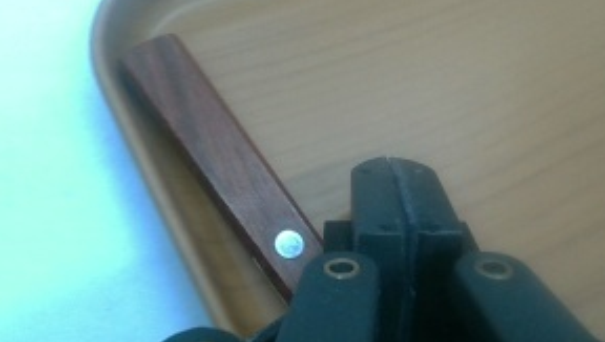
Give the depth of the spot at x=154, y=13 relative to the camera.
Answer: around 13 centimeters
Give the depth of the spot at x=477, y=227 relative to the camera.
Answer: around 12 centimeters
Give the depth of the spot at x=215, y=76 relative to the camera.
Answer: around 13 centimeters
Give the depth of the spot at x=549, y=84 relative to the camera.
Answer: around 14 centimeters
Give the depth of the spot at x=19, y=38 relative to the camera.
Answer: around 13 centimeters
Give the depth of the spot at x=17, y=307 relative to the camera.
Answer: around 10 centimeters
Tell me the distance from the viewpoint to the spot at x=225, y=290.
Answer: around 10 centimeters
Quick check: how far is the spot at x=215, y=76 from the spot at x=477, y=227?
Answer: around 8 centimeters
